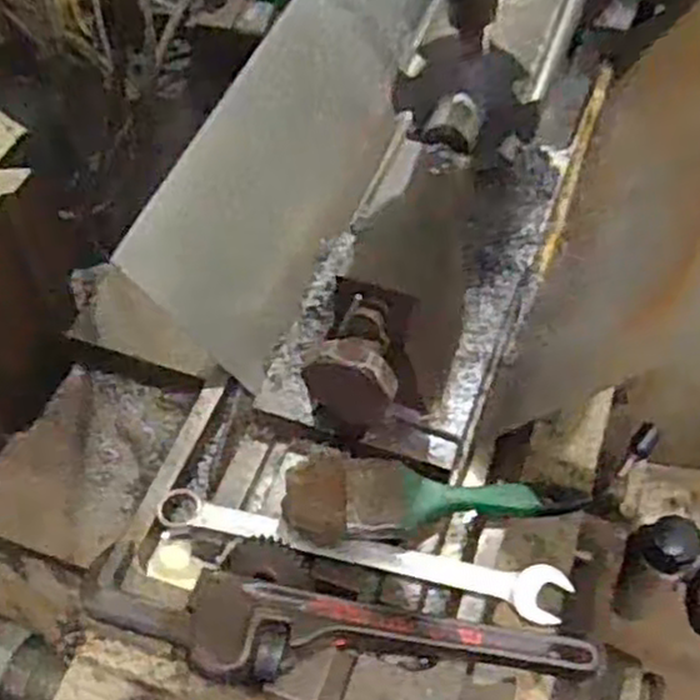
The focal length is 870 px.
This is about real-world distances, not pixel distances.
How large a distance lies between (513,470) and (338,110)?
398mm

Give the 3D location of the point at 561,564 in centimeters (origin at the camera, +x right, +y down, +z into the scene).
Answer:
(17.4, 18.1, 70.8)

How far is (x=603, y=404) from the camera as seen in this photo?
0.814 meters

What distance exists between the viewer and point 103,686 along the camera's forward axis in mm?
551

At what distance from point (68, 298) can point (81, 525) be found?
0.257 m

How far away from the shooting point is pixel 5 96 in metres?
1.432

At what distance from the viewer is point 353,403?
24.74 inches

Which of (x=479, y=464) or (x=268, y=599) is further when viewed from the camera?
(x=479, y=464)

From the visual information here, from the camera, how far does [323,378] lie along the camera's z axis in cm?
62.6

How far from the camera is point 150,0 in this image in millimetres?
1438

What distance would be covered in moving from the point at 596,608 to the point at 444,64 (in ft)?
1.616

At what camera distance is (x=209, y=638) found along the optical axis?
0.511m

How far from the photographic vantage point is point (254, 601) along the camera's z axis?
0.538m

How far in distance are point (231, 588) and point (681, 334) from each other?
0.604 meters

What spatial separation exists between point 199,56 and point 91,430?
0.828 metres

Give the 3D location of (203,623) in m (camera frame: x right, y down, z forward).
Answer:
(-0.092, 0.173, 0.520)

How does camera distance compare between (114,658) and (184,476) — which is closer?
(114,658)

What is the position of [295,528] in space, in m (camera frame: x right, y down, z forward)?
(-0.038, 0.125, 0.582)

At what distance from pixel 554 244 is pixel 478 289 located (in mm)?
135

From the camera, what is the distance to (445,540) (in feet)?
2.024
